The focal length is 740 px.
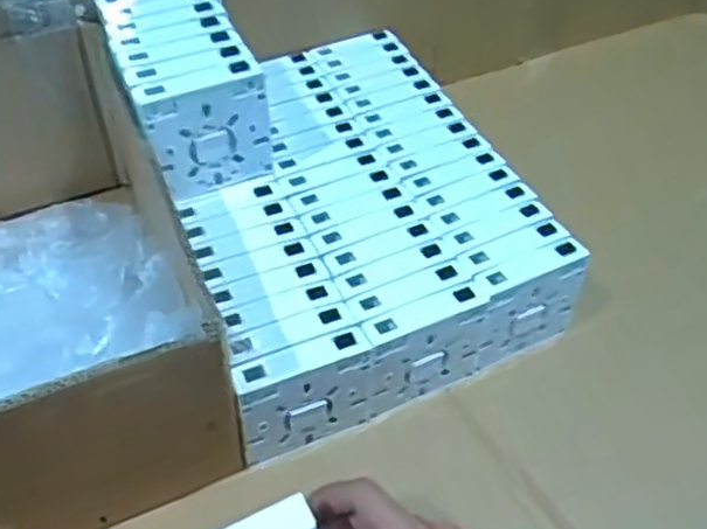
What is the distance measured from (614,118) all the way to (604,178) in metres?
0.098

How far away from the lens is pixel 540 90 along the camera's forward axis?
3.262 feet

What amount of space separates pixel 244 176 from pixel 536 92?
0.582 metres

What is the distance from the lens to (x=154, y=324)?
417mm

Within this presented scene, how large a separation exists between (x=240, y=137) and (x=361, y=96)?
0.149 m

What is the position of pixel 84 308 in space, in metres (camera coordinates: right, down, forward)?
(-0.182, 0.030, 0.500)

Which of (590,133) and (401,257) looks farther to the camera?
(590,133)

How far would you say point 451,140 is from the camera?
0.593m

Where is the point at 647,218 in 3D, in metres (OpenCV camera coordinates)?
(0.412, -0.064, 1.031)

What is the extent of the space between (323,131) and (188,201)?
12.8 cm

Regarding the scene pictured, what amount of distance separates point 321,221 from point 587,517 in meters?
0.262

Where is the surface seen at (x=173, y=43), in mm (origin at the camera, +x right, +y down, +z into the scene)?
(-125, -154, 513)

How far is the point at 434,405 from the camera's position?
0.524 metres

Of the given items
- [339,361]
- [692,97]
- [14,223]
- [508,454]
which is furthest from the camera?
[692,97]

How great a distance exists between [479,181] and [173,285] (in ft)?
0.809

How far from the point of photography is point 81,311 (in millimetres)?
499

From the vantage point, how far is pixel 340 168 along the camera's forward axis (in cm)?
56.6

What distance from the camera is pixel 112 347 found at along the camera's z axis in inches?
15.96

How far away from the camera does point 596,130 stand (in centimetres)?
98.2

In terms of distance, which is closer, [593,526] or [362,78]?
[593,526]

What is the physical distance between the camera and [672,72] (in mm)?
881

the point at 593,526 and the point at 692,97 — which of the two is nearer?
the point at 593,526

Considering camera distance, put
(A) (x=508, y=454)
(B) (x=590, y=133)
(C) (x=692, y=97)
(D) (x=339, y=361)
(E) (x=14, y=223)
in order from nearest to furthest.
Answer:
(D) (x=339, y=361)
(A) (x=508, y=454)
(E) (x=14, y=223)
(C) (x=692, y=97)
(B) (x=590, y=133)
